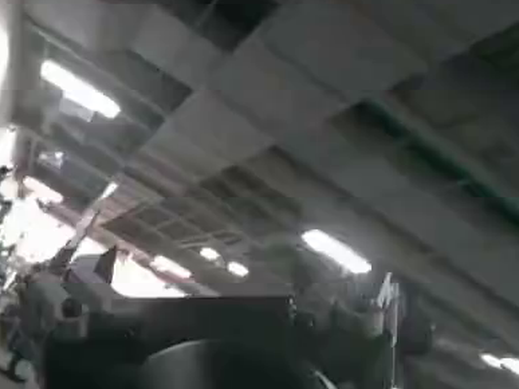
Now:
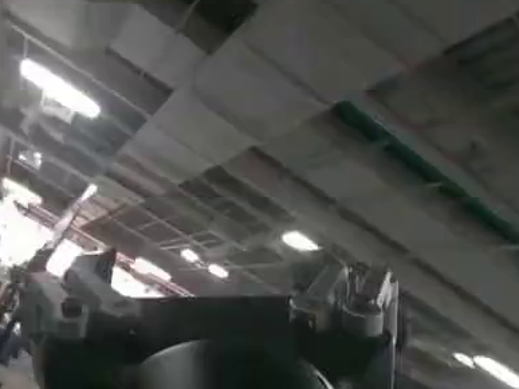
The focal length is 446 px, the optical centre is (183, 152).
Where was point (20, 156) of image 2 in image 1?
[42, 155]
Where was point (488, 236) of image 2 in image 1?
[516, 236]
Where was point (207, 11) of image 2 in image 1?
[225, 11]
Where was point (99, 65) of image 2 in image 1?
[119, 65]
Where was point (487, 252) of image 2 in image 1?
[515, 252]
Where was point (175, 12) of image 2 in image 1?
[193, 13]
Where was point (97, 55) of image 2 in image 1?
[116, 56]
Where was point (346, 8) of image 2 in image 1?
[367, 7]
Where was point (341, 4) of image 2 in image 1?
[362, 3]
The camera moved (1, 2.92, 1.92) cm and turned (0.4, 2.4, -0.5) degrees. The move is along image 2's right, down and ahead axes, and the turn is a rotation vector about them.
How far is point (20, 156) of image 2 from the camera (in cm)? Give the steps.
Match in image 1: (42, 155)
Lens distortion: small
Corrected for the turn = (42, 155) rotated by (-0.4, -2.4, 0.5) degrees = (21, 157)
Parallax in x = 21 − 20 = 1 px, too small to triangulate
Estimated depth ≈ 889.9 cm
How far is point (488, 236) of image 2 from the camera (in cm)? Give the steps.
Match in image 1: (516, 236)
Lens distortion: small
Corrected for the turn = (516, 236) rotated by (-0.4, -2.4, 0.5) degrees = (487, 239)
Parallax in y = 239 − 236 = 3 px, too small to triangulate
Estimated depth ≈ 460.4 cm
